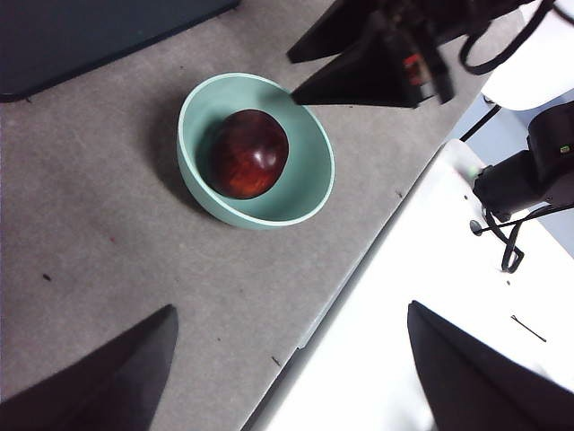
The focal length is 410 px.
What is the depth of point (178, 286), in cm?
27.9
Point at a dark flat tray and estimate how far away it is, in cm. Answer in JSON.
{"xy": [89, 36], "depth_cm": 30.8}
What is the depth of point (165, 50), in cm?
34.3
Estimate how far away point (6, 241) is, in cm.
23.9
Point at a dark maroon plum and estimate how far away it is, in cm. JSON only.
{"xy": [248, 153], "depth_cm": 28.1}
